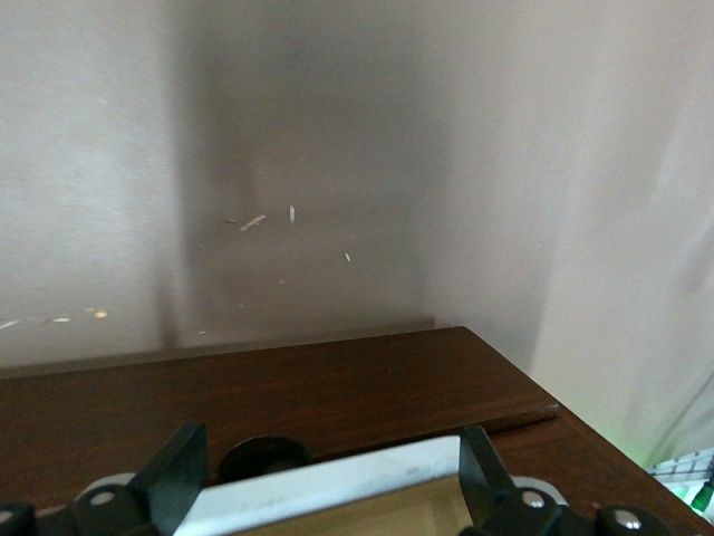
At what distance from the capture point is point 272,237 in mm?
269

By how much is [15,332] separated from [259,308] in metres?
0.133

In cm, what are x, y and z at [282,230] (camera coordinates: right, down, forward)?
(-4.8, -2.6, 27.0)

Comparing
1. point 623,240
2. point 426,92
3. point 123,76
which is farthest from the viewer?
point 623,240

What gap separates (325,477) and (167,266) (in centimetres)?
16.3

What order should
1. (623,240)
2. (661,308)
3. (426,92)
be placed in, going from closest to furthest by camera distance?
(426,92) → (623,240) → (661,308)

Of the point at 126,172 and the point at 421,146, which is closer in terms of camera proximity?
the point at 126,172

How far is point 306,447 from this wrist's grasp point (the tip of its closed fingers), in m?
0.038

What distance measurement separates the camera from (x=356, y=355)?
0.924ft

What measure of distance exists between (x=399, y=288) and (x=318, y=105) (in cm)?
13.6

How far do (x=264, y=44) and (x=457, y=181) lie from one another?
5.90 inches

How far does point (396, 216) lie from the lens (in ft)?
0.961

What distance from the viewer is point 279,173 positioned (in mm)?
258

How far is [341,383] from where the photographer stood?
0.249 metres

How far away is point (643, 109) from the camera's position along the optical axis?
333 millimetres

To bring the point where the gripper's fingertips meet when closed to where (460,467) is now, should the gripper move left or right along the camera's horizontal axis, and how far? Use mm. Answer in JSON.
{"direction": "right", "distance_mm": 44}

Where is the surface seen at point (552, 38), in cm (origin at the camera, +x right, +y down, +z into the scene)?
(12.9, -15.7, 28.7)

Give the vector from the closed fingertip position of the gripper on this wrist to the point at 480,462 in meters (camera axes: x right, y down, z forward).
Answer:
(0.044, -0.008, -0.042)

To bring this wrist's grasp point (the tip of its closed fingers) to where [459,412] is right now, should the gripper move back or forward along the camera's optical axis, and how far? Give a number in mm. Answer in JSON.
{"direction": "forward", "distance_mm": 63}

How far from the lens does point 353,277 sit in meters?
0.297

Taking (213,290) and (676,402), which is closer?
(213,290)

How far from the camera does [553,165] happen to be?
1.057ft

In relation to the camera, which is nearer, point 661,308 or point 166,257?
point 166,257

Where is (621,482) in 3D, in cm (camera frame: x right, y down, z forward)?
(11.7, 9.4, 19.2)

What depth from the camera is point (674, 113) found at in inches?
13.53

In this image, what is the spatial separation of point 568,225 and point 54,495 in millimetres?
360

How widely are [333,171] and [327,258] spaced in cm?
5.7
